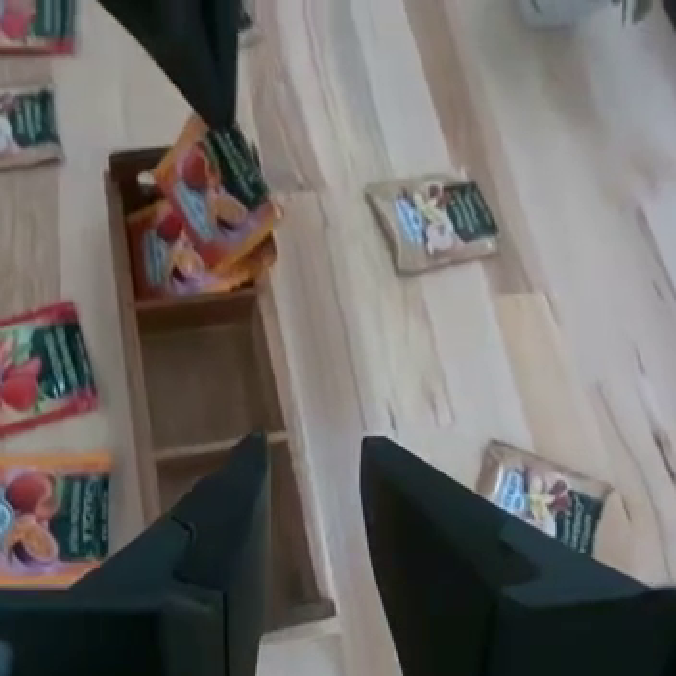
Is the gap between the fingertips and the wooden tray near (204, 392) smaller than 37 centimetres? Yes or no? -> Yes.
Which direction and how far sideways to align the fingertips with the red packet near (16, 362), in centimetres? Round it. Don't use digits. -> Left by fourteen centimetres.
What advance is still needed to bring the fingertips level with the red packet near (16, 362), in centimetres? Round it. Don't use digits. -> Twenty-two centimetres.
